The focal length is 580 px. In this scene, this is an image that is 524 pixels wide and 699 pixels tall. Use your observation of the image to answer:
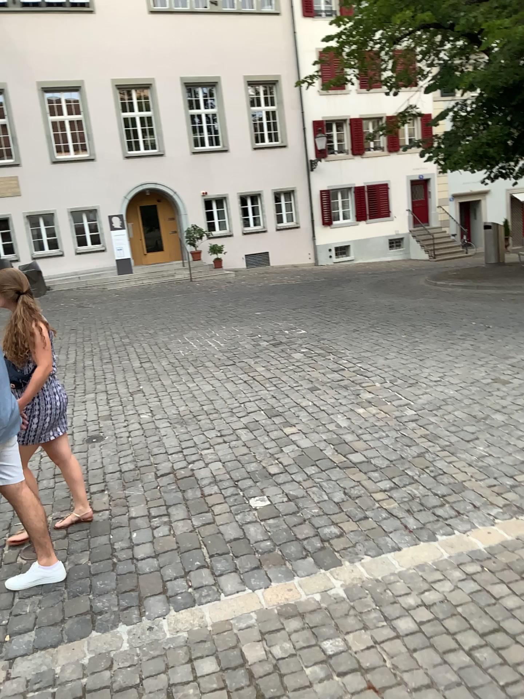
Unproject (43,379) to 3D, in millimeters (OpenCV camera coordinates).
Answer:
(-1318, 193, 3500)

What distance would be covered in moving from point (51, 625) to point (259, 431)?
8.07 feet

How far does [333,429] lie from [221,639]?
248cm

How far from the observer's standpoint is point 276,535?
3412 mm

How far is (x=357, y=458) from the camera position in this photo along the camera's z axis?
169 inches

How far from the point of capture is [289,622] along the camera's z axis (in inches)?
105

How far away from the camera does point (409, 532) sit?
330 centimetres

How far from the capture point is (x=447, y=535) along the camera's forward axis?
3242 mm

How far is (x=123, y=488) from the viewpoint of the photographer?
4.15 meters

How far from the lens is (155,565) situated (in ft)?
10.5

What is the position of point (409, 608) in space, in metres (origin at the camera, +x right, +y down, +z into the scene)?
(0.67, 1.20, 2.67)

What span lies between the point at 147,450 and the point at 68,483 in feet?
3.69

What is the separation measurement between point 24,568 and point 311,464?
2005 millimetres

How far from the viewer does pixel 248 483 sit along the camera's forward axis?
4.09 meters

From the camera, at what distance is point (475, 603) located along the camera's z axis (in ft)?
8.73

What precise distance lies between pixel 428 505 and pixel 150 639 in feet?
5.96

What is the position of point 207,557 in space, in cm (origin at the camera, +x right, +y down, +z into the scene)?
(-31, 117, 325)
